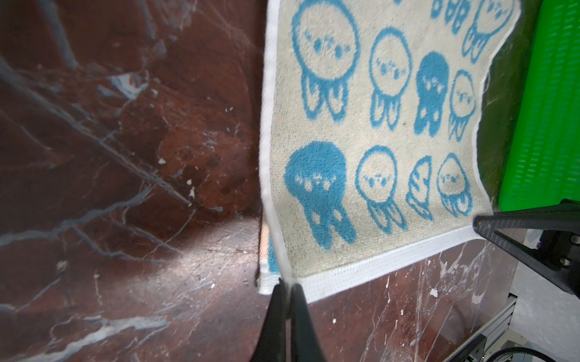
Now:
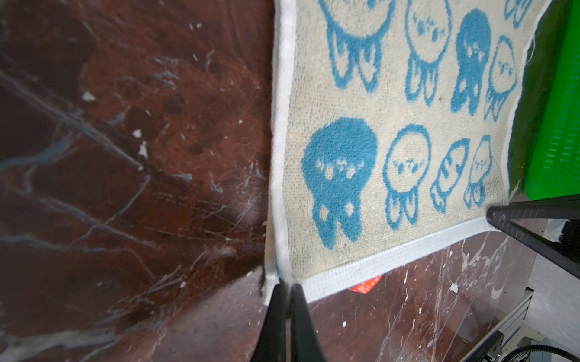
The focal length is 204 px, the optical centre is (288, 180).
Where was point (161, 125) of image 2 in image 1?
[204, 175]
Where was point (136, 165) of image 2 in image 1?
[187, 202]
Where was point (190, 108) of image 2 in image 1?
[223, 162]
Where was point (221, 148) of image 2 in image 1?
[243, 188]
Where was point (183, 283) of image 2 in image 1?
[213, 285]
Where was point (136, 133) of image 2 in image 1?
[188, 182]
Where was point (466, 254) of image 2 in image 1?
[444, 263]
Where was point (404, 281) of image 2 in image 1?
[386, 286]
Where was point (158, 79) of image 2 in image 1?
[204, 146]
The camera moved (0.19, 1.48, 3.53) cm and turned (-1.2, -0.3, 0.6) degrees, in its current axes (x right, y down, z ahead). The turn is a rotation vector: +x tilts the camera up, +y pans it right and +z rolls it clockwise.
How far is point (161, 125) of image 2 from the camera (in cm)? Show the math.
Match in image 1: (204, 175)
Lens distortion: small
Corrected for the turn = (204, 175) rotated by (1.2, 0.3, -0.6) degrees = (205, 172)
Disparity in y = 172 - 125 = 47 px
Pixels from centre = 172 - 180 = -8 px
Depth = (focal length * move down - pixels from centre * move ahead) / disparity = (204 * 1.48 - (-8) * 3.53) / 47 = (301.92 - (-28.24)) / 47 = 330.16 / 47 = 7.0 cm
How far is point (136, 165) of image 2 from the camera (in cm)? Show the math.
Match in image 1: (187, 202)
Lens distortion: small
Corrected for the turn = (187, 202) rotated by (1.2, 0.3, -0.6) degrees = (189, 199)
Disparity in x = 189 - 136 = 53 px
Pixels from centre = 189 - 288 = -99 px
Depth = (focal length * move right - pixels from centre * move ahead) / disparity = (204 * 0.19 - (-99) * 3.53) / 53 = (38.76 - (-349.47)) / 53 = 388.23 / 53 = 7.3 cm
